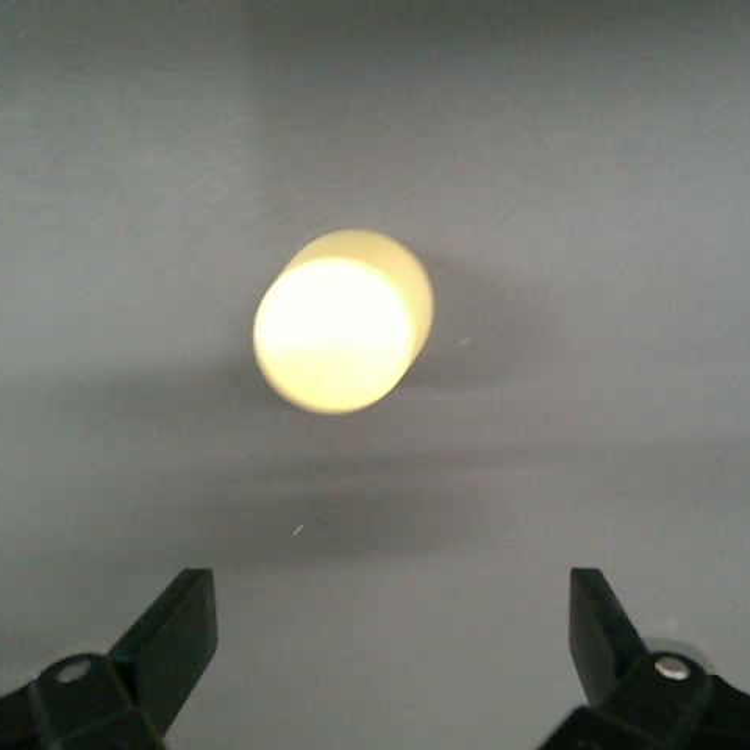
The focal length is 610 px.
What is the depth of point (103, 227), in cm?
28.9
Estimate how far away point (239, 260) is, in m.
0.293
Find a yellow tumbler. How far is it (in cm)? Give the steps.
Pixel: (341, 321)
Endpoints: (280, 272), (407, 371)
Apparent span = sqrt((407 - 280)^2 + (371 - 272)^2) = 161 px
Physical span: about 5.7 cm
Depth = focal length * physical span / apparent span = 610 * 5.7 / 161 = 21.6 cm
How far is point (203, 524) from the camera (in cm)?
32.4
